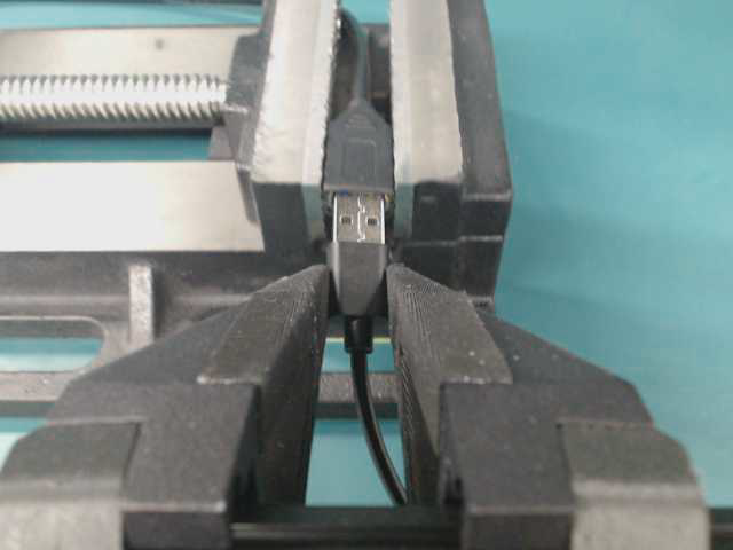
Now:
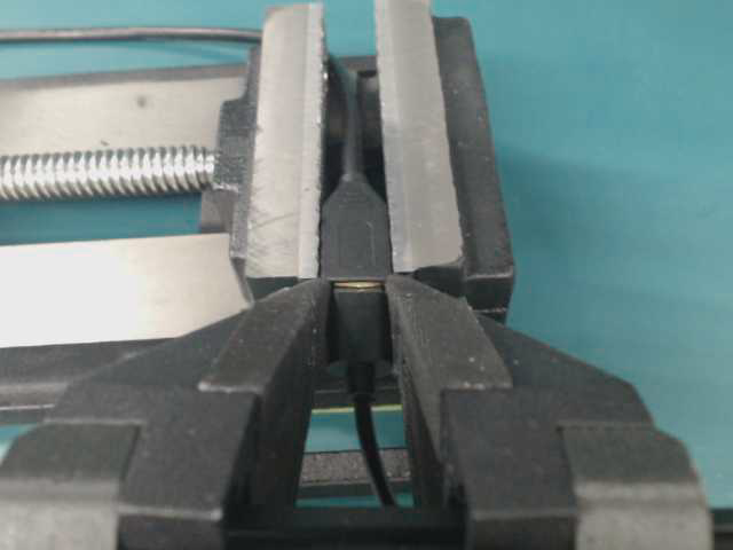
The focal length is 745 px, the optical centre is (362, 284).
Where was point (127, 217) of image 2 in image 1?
[138, 154]
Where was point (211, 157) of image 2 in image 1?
[223, 86]
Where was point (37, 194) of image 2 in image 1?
[52, 113]
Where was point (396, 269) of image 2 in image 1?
[398, 181]
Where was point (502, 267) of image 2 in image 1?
[500, 189]
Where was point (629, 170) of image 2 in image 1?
[630, 136]
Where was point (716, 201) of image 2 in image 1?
[714, 167]
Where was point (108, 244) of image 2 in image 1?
[118, 165]
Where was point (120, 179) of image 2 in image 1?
[135, 103]
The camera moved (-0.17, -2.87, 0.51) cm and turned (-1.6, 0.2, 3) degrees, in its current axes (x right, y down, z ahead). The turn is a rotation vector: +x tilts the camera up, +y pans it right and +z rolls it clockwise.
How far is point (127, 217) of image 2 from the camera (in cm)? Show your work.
In image 1: (138, 154)
Lens distortion: small
Corrected for the turn = (138, 154) rotated by (1.6, -0.2, -3) degrees = (127, 144)
Parallax in y = 144 − 217 = -73 px
Pixels from centre = 144 − 284 = -140 px
Depth = (focal length × move down − pixels from centre × move ahead) ÷ parallax = (745 × (-2.87) − (-140) × 0.51) ÷ (-73) = (-2138.15 − (-71.4)) ÷ (-73) = -2066.75 ÷ (-73) = 28.3 cm
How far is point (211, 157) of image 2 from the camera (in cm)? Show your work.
In image 1: (223, 86)
Lens distortion: small
Corrected for the turn = (223, 86) rotated by (1.6, -0.2, -3) degrees = (208, 71)
Parallax in y = 71 − 157 = -86 px
Pixels from centre = 71 − 284 = -213 px
Depth = (focal length × move down − pixels from centre × move ahead) ÷ parallax = (745 × (-2.87) − (-213) × 0.51) ÷ (-86) = (-2138.15 − (-108.63)) ÷ (-86) = -2029.52 ÷ (-86) = 23.6 cm
